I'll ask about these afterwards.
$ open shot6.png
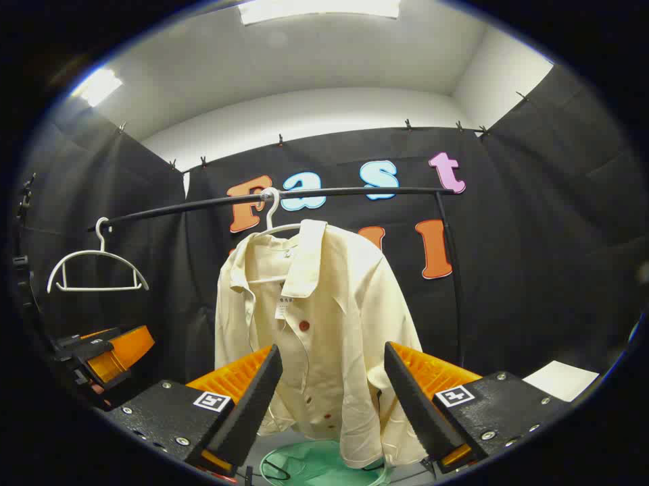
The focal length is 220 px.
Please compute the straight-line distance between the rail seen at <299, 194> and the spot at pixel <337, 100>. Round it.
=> Roughly 199 centimeters
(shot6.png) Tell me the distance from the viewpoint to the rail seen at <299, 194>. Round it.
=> Roughly 44 centimeters
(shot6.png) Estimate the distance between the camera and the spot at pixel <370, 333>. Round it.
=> Roughly 26 centimeters
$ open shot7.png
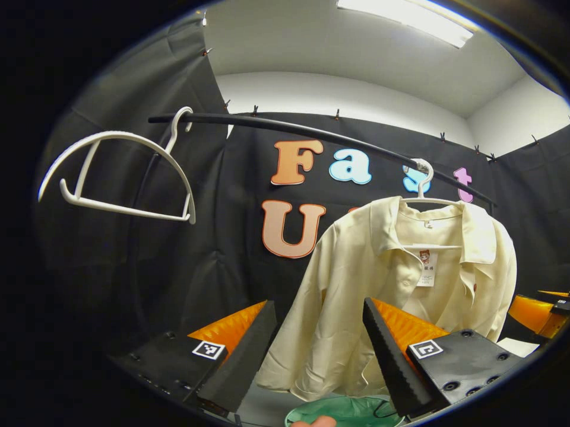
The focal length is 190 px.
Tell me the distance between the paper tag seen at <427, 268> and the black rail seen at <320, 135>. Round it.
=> Roughly 31 centimeters
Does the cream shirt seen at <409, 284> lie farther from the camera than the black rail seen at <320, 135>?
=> No
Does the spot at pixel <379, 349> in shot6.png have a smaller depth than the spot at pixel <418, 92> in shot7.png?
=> Yes
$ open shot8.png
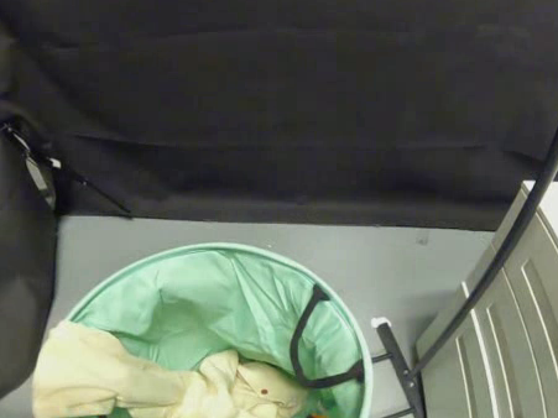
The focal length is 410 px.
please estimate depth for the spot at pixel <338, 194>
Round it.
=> Roughly 107 centimeters
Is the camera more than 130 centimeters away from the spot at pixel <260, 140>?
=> No
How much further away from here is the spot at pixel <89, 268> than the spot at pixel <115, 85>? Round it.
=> Roughly 22 centimeters
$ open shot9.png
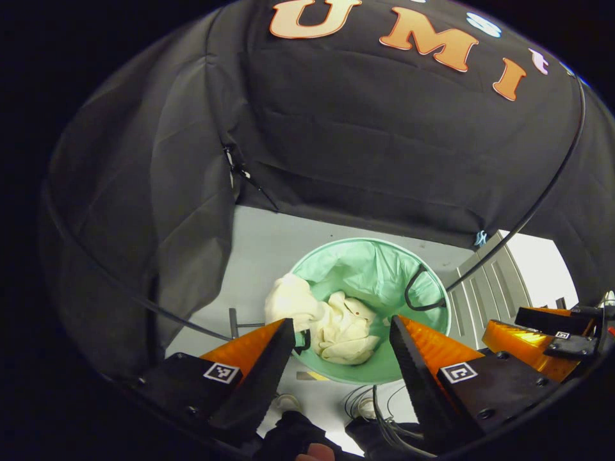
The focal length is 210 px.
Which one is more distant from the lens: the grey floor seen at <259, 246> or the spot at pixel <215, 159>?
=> The grey floor seen at <259, 246>
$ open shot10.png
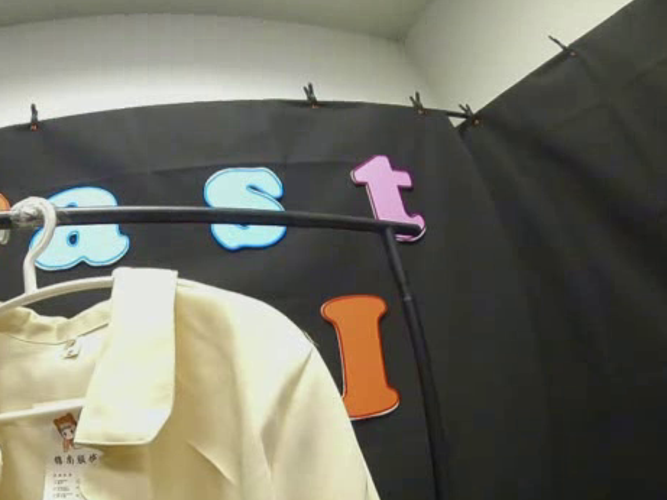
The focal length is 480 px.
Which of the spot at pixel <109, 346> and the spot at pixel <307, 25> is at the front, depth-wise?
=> The spot at pixel <109, 346>
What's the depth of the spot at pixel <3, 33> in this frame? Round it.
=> Roughly 152 centimeters
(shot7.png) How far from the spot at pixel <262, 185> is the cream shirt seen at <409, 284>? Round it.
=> Roughly 88 centimeters
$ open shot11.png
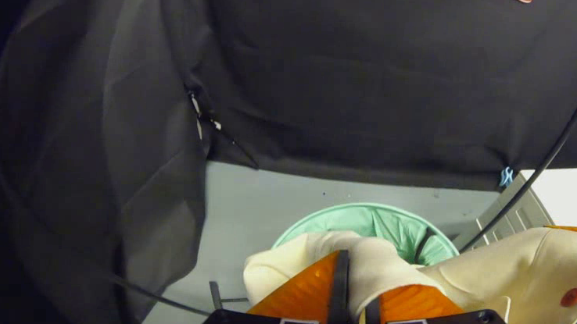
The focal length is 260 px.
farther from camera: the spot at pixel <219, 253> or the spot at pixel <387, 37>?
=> The spot at pixel <219, 253>
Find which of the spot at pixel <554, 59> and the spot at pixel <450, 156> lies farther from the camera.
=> The spot at pixel <450, 156>
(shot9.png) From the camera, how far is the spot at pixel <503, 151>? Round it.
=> Roughly 50 centimeters
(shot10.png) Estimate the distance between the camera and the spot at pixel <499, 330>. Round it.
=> Roughly 121 centimeters
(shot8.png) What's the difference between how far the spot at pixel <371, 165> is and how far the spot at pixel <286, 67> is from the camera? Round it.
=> Roughly 21 centimeters
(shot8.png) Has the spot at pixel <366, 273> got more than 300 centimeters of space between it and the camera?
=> No
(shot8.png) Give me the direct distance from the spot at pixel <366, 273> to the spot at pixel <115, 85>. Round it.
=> Roughly 85 centimeters
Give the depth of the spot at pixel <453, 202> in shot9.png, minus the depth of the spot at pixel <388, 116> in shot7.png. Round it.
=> -56 centimeters
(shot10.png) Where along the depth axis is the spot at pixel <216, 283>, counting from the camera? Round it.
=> Roughly 100 centimeters
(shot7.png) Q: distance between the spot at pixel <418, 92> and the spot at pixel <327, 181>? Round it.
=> Roughly 195 centimeters
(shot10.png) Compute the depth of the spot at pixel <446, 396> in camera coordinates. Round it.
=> Roughly 107 centimeters
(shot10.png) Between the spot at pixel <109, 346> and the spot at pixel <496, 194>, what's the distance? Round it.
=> Roughly 138 centimeters
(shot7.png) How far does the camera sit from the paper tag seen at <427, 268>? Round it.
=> Roughly 24 centimeters
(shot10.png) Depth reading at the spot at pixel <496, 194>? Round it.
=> Roughly 142 centimeters
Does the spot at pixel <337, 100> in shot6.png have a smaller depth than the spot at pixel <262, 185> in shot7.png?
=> No
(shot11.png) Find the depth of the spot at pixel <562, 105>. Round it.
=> Roughly 48 centimeters
